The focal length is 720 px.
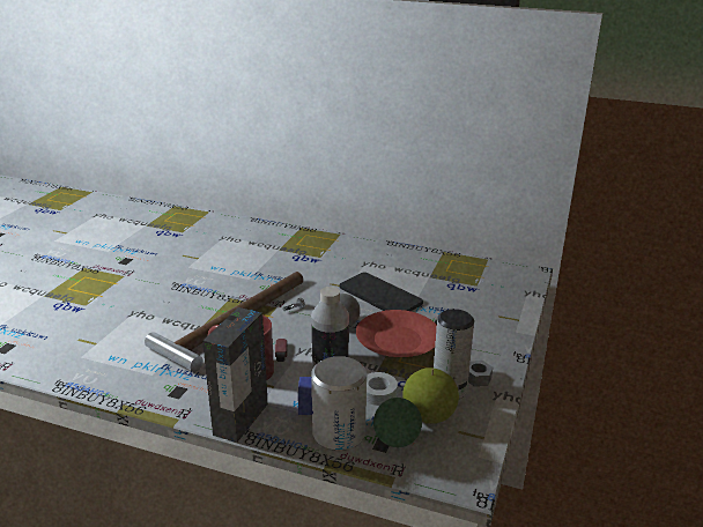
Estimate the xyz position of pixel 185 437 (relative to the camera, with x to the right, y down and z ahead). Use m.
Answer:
(-0.235, 0.247, 1.021)

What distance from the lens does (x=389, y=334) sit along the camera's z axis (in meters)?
1.222

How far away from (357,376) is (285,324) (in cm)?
33.5

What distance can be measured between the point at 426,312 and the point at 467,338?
0.893ft

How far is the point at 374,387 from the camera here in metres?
1.101

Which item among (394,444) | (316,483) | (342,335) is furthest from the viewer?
(342,335)

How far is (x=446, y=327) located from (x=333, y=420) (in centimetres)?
20.7

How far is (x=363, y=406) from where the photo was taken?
964mm

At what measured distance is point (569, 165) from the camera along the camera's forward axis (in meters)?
1.429

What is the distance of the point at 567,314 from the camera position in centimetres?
258.3

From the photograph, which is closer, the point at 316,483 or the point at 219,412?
the point at 316,483

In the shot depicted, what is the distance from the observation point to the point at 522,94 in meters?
1.399

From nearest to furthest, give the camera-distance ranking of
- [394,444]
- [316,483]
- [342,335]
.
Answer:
[316,483]
[394,444]
[342,335]

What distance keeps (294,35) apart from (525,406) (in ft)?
3.299

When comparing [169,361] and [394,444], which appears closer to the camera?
[394,444]

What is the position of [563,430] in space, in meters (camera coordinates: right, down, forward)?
(0.605, 0.477, 2.041)

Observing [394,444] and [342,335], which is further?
[342,335]

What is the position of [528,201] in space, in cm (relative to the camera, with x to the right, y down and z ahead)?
(36.9, -12.8, 149.2)

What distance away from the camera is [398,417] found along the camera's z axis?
3.120 feet

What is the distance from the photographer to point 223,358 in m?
0.928

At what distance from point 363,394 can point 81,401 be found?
1.418ft

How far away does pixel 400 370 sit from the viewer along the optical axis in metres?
1.141

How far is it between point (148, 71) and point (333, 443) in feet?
3.540
